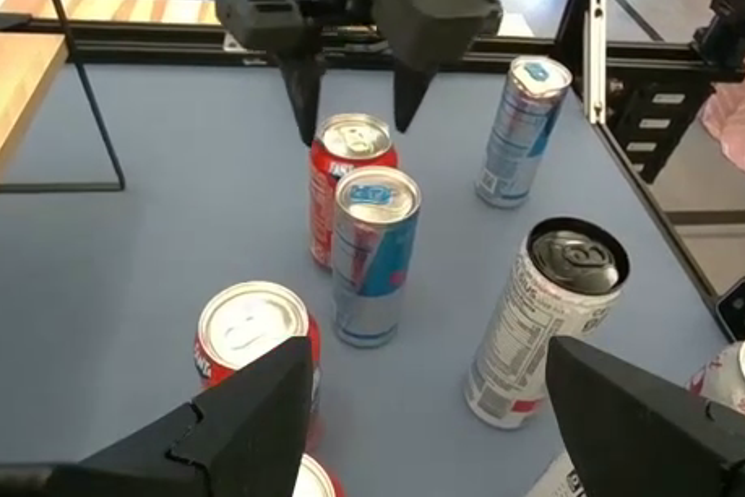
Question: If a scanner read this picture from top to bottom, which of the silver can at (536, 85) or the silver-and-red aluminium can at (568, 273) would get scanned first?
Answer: The silver can.

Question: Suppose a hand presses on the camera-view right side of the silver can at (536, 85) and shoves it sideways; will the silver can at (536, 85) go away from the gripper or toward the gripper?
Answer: Toward the gripper.

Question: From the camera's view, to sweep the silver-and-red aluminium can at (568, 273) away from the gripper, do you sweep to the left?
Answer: No.

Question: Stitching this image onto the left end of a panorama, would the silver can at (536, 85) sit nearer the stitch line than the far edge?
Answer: Yes.

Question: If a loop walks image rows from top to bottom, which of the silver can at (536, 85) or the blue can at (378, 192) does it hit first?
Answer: The silver can.

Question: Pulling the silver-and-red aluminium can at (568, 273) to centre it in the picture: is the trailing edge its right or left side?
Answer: Right.

